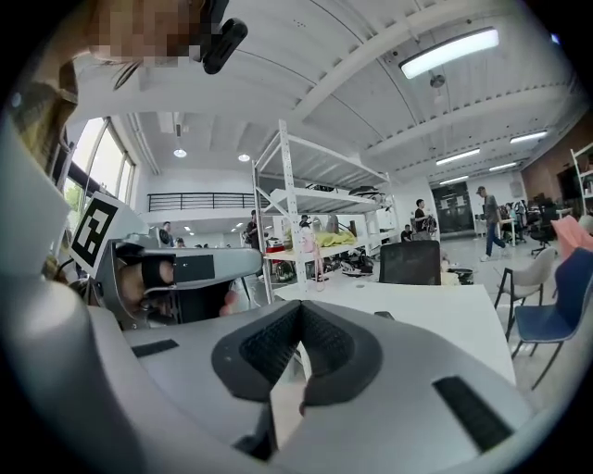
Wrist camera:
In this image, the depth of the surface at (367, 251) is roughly 242.5cm.
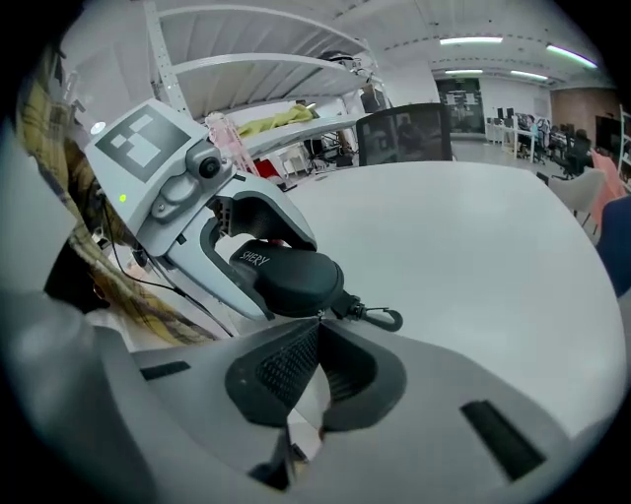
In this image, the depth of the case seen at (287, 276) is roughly 12.0cm.
